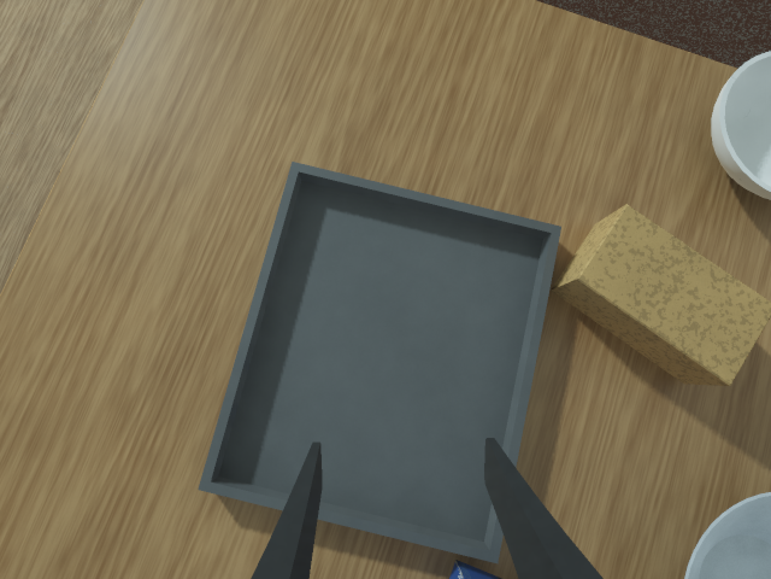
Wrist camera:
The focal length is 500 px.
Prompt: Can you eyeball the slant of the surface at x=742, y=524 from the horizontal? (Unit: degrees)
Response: 49 degrees

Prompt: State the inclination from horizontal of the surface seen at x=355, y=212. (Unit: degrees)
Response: 0 degrees

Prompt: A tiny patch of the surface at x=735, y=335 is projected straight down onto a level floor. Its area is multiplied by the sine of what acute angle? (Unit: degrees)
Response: 90 degrees

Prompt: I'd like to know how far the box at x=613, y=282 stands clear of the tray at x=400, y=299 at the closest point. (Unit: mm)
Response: 6 millimetres

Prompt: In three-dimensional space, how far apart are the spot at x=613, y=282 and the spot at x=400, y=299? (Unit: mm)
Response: 115 millimetres

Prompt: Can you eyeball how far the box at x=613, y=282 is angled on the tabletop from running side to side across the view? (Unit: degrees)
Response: 36 degrees

